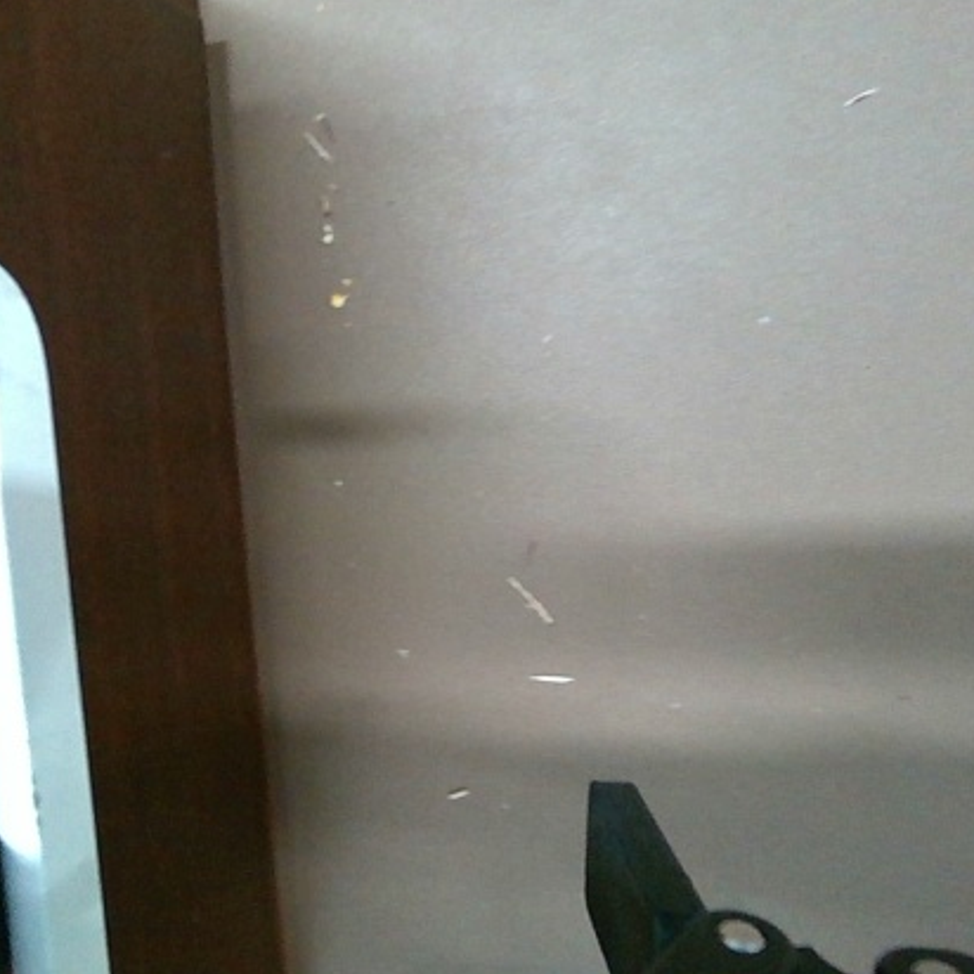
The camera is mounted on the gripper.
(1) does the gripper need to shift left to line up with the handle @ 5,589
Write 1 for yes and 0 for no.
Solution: 1
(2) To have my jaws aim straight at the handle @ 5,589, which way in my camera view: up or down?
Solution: up
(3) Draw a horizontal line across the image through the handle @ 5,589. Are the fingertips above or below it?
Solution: below
